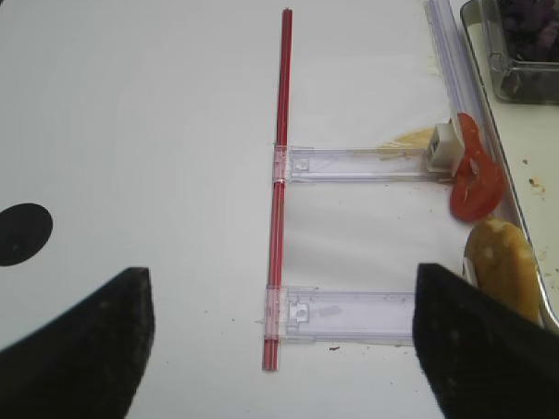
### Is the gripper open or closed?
The gripper is open.

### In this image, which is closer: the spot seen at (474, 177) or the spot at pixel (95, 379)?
the spot at pixel (95, 379)

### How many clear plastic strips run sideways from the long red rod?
Two clear plastic strips run sideways from the red rod.

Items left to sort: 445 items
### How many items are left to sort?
445 items

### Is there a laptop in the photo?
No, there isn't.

